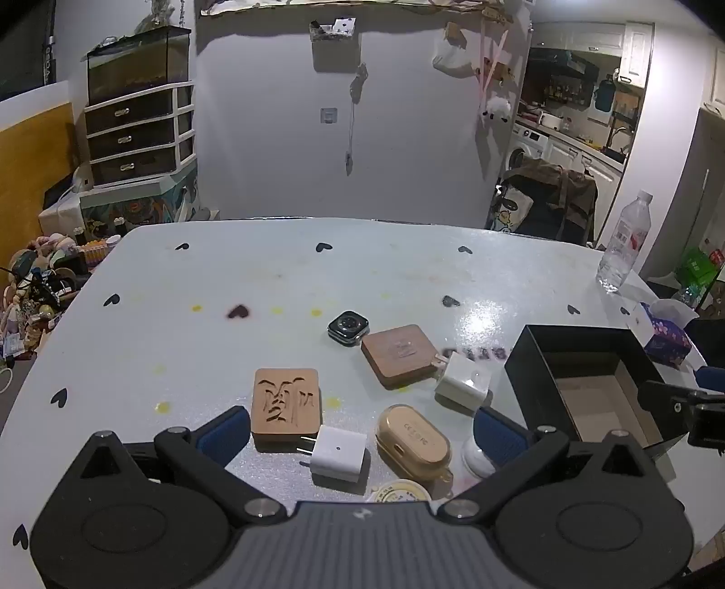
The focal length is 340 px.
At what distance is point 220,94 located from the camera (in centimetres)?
86.1

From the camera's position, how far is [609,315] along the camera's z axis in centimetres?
50.9

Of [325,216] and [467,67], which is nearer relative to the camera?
[467,67]

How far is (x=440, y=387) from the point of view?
0.34 meters

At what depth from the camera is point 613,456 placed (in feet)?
0.23

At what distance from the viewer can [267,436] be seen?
28.5 centimetres

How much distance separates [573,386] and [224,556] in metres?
0.45

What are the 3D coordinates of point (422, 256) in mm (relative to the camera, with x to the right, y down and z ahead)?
(104, -128, 567)

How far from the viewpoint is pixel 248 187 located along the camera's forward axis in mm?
1114

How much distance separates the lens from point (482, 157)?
3.626 feet

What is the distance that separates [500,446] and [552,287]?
1.781 feet

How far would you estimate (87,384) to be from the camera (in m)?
0.31

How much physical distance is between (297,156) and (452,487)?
1.13m

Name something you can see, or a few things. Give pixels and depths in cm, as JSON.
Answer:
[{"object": "plain wooden block", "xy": [398, 354], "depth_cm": 37.3}, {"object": "carved wooden block", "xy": [286, 410], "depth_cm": 30.3}, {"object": "gold case", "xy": [414, 442], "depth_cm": 27.1}, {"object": "round tin", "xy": [398, 492], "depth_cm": 25.7}, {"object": "white table", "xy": [227, 281], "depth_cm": 46.7}, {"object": "open black box", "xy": [584, 386], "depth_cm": 37.7}]

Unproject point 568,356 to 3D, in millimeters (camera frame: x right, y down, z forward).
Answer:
(280, 34, 397)

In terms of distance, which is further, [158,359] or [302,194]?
[302,194]

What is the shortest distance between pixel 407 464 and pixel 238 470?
0.15 meters

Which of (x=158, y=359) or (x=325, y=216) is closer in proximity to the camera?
(x=158, y=359)
